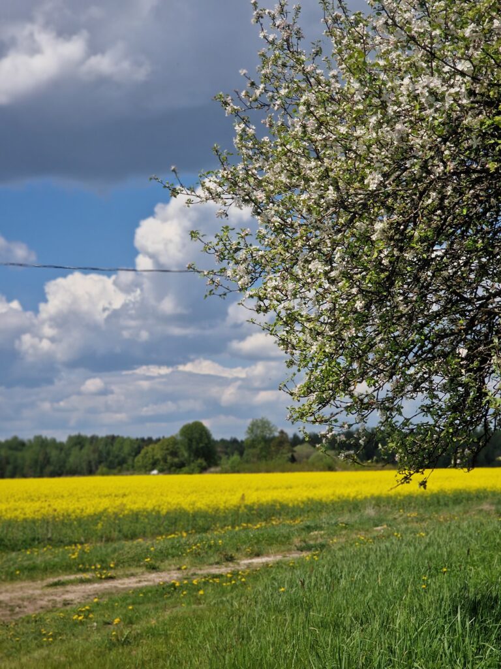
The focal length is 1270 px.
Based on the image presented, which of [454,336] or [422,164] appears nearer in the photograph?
[422,164]

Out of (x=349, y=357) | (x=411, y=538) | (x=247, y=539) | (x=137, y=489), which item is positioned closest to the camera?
(x=349, y=357)

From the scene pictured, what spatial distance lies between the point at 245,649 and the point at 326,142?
5.87m

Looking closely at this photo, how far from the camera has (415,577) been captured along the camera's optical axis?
20016mm

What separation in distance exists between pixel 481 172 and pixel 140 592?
20631 millimetres

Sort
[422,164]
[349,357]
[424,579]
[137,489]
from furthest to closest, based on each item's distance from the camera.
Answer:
[137,489] > [424,579] > [349,357] > [422,164]

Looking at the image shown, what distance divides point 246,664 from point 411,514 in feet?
126

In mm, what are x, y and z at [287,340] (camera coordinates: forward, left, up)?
(15914, -463, -78)

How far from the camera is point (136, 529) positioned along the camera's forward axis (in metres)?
50.0

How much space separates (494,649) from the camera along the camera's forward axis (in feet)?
42.1

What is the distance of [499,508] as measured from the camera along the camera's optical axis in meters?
50.2

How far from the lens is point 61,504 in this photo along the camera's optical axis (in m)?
64.7

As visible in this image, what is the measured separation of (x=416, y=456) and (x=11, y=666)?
30.4ft

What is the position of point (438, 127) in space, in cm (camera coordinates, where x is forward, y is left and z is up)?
(1077, -160, 176)

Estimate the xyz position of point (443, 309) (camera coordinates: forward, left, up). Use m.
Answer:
(13.18, -2.01, 0.26)

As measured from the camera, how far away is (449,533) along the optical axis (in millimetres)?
31937

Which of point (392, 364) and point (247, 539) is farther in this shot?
point (247, 539)

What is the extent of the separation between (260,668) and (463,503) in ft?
154

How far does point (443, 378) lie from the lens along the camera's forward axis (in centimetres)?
1455

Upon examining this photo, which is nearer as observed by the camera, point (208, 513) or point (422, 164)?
point (422, 164)

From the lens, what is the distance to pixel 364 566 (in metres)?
23.1

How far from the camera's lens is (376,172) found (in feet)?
38.1

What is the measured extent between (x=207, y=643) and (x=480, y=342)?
17.8 ft
